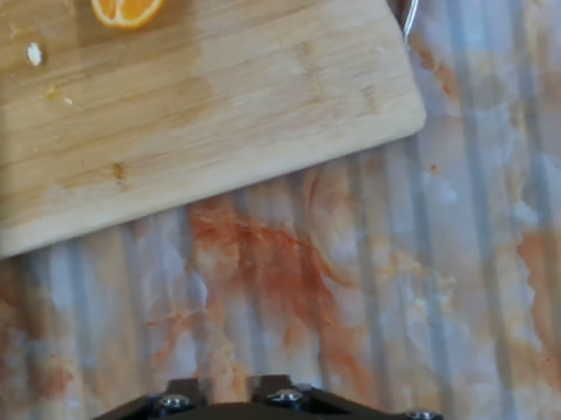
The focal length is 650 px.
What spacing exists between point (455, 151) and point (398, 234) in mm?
68

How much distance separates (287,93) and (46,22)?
169 millimetres

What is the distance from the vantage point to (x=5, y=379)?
1.445 ft

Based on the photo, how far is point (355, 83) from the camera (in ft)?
1.412

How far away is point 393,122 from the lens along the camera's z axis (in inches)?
16.94

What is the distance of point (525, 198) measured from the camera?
44.8 cm

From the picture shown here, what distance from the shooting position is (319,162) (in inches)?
17.05

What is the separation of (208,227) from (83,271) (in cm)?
9.3

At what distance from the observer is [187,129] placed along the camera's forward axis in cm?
42.8

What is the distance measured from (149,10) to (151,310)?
0.199 m

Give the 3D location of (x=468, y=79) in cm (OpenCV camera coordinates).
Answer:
(12.6, -8.8, 44.9)

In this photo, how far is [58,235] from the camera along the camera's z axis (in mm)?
425

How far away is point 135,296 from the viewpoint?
44.3 centimetres

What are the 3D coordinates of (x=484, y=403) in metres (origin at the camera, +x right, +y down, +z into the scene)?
(0.136, 0.130, 0.445)

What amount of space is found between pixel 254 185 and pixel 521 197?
0.588 ft

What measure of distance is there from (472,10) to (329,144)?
0.135 meters

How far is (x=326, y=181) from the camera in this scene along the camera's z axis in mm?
446

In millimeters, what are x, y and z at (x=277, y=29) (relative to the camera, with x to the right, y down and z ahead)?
(-2, -119, 430)
